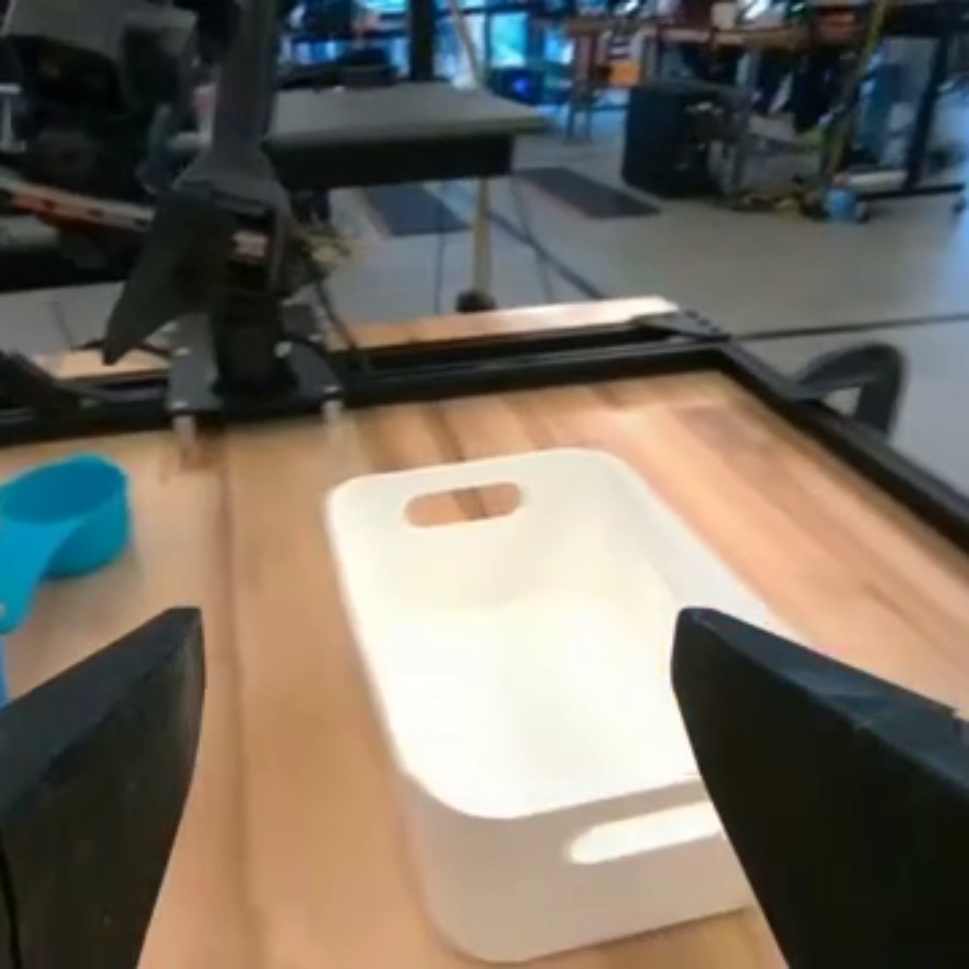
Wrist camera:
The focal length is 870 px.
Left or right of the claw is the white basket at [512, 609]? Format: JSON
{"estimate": "right"}
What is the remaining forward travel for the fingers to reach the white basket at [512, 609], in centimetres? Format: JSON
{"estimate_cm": 29.6}
